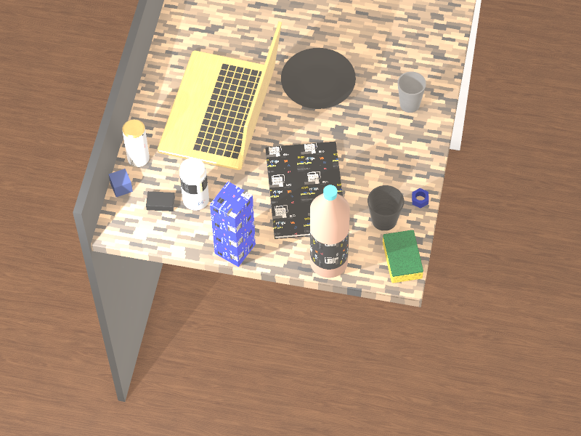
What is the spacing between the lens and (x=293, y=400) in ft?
15.08

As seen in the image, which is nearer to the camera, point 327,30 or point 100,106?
point 327,30

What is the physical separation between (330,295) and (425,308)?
27.6 cm

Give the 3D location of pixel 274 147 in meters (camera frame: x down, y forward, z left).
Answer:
(-0.169, 3.982, 0.038)

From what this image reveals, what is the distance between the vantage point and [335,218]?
3.60m

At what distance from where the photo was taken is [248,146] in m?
3.96

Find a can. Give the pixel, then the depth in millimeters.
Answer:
[136,142], 3877 millimeters

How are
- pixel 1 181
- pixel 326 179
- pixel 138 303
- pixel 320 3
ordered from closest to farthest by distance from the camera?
pixel 326 179 → pixel 320 3 → pixel 138 303 → pixel 1 181

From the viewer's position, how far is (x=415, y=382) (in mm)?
4621

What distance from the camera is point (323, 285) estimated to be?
3805mm

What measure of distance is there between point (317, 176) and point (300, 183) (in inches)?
1.82

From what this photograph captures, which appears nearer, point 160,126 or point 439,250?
point 160,126

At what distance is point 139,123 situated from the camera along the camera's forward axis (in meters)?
3.88

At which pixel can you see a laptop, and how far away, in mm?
(218,107), 4044 mm

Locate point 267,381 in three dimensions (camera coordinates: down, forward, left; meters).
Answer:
(0.459, 4.627, 0.064)

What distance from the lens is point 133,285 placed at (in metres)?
4.44

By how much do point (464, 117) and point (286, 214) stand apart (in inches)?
44.94

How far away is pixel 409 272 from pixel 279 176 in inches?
16.08

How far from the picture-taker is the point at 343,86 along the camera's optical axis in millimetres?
4075
